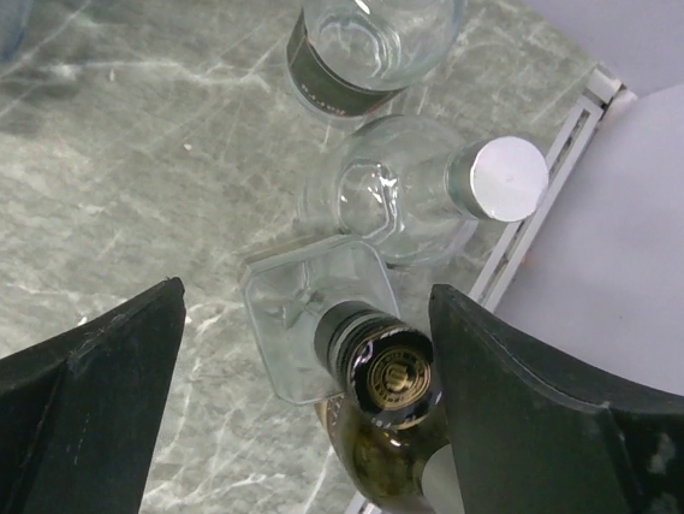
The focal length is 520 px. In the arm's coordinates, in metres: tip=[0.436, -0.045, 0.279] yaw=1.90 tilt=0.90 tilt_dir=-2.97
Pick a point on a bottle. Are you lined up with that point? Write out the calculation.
Bottle: pixel (402, 188)
Spot straight below the gripper: (252, 257)
Error right in the picture ~ 0.069 m
Error up in the picture ~ 0.042 m
Picture right, in the arm's axes = (cos(yaw), sin(yaw)) = (cos(1.90), sin(1.90)) = (-0.323, 0.946)
Picture up, in the arm's axes = (-sin(yaw), cos(yaw)) = (-0.946, -0.323)
Move = error right * picture right + error up * picture up = 0.069 * (-0.323, 0.946) + 0.042 * (-0.946, -0.323) = (-0.062, 0.052) m
Goal = tip + move = (0.436, -0.045) + (-0.062, 0.052) = (0.374, 0.007) m
Length of the move = sqrt((-0.062)**2 + 0.052**2) = 0.081 m
Lined up (within 0.02 m)? 0.081 >= 0.02, so no
